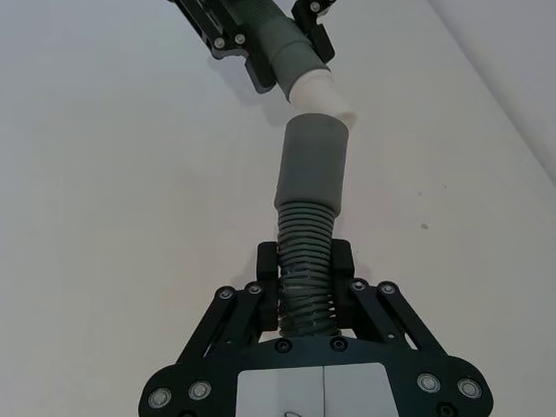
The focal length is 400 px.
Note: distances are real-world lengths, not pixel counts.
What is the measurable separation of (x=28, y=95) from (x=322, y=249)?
30.5 cm

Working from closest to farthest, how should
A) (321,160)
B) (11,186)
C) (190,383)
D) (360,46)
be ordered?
(190,383), (321,160), (11,186), (360,46)

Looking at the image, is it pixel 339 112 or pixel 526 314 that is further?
pixel 526 314

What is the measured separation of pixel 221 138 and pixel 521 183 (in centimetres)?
29.1

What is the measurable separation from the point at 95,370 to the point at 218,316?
161 millimetres

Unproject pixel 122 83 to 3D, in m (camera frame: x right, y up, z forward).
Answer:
(-0.136, 0.110, 0.349)

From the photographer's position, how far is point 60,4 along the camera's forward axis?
37.7cm

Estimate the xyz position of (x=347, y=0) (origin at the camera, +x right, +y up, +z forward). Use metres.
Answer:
(0.079, 0.238, 0.447)

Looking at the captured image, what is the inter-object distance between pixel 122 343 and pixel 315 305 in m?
0.165

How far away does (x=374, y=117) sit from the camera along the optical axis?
0.385 meters

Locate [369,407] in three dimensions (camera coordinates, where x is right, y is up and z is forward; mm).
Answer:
(24, -53, 103)

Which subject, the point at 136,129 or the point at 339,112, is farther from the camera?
the point at 136,129

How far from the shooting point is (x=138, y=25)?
1.238 feet

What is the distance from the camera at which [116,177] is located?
0.311 meters

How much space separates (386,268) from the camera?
1.047 ft

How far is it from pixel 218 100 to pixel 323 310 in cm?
25.0

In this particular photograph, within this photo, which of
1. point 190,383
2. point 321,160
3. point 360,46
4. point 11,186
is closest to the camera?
point 190,383

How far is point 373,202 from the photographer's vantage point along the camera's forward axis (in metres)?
0.344

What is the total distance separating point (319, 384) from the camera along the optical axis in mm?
109

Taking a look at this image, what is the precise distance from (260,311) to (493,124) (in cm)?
36.7

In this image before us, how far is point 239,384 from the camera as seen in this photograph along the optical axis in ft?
0.360

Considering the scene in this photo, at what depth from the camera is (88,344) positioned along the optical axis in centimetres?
25.8

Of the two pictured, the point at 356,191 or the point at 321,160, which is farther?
the point at 356,191
